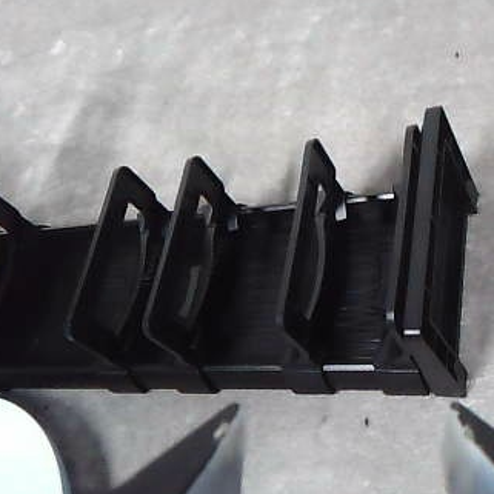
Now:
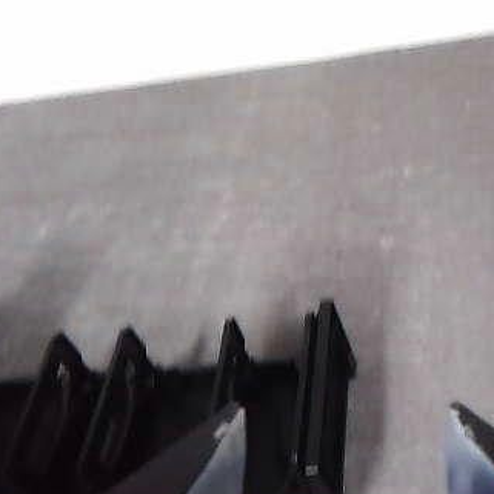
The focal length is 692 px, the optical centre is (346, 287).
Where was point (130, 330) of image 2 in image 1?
[198, 162]
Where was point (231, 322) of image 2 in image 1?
[313, 146]
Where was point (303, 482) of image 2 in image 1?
[405, 346]
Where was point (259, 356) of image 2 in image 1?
[358, 190]
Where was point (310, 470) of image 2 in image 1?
[409, 334]
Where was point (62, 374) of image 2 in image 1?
[136, 216]
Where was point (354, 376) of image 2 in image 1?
[475, 209]
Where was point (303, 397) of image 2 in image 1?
[402, 240]
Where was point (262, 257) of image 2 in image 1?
[361, 66]
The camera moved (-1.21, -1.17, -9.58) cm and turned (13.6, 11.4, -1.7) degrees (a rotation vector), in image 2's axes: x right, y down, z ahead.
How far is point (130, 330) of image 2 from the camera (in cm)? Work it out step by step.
Match in image 1: (198, 162)
Lens distortion: small
With the camera's turn undone = (198, 162) rotated by (-13.6, -11.4, 1.7) degrees = (50, 319)
Disparity in x = 50 − 130 = -80 px
Pixels from centre = 50 − 346 = -296 px
Depth = (focal length × move right − pixels from centre × move ahead) ÷ disparity = (692 × (-1.21) − (-296) × (-9.58)) ÷ (-80) = (-837.32 − 2835.68) ÷ (-80) = -3673 ÷ (-80) = 45.9 cm
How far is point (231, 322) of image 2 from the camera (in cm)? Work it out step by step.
Match in image 1: (313, 146)
Lens distortion: small
With the camera's turn undone = (313, 146) rotated by (-13.6, -11.4, 1.7) degrees = (175, 308)
Disparity in x = 175 − 231 = -56 px
Pixels from centre = 175 − 346 = -171 px
Depth = (focal length × move right − pixels from centre × move ahead) ÷ disparity = (692 × (-1.21) − (-171) × (-9.58)) ÷ (-56) = (-837.32 − 1638.18) ÷ (-56) = -2475.5 ÷ (-56) = 44.2 cm
